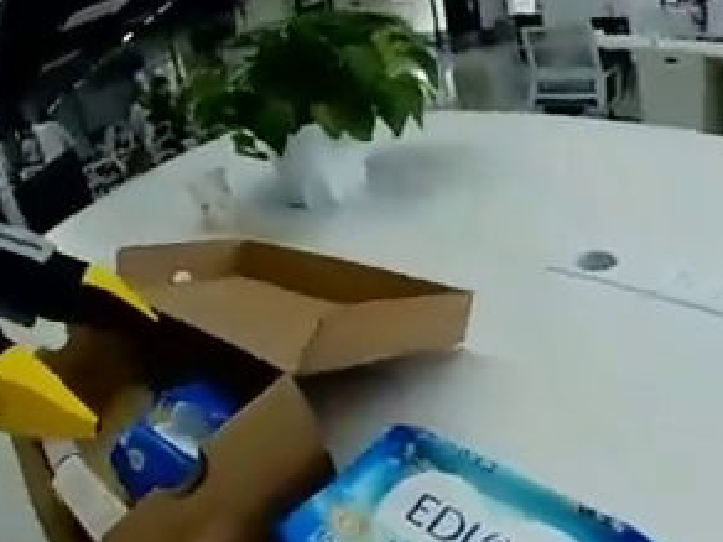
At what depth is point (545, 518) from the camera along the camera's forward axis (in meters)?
0.206

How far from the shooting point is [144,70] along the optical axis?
19.246 feet

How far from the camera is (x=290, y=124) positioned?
641mm

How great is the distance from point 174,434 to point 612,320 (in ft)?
1.091

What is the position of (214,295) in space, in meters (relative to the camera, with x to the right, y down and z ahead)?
(-0.132, 0.018, 0.457)

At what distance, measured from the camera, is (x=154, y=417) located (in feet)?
1.038

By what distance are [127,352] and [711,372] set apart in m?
0.510

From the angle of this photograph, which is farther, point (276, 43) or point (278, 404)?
point (276, 43)

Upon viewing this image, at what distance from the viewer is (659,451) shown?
256mm

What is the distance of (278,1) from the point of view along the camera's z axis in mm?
6071

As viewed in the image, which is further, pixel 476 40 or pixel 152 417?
pixel 476 40

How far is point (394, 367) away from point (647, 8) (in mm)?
5635

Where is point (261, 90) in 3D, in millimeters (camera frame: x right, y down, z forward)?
(-143, -246, 673)

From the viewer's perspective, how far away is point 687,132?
0.825m

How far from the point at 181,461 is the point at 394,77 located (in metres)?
0.571

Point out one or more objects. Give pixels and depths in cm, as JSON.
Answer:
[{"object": "round cap", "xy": [597, 261], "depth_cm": 46.4}, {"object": "open cardboard shoe box", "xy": [224, 399], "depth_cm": 31.5}, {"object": "potted plant", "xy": [315, 90], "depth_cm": 68.0}]

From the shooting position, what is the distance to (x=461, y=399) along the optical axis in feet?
1.129

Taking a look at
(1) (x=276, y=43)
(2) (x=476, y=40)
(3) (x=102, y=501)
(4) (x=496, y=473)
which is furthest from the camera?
(2) (x=476, y=40)
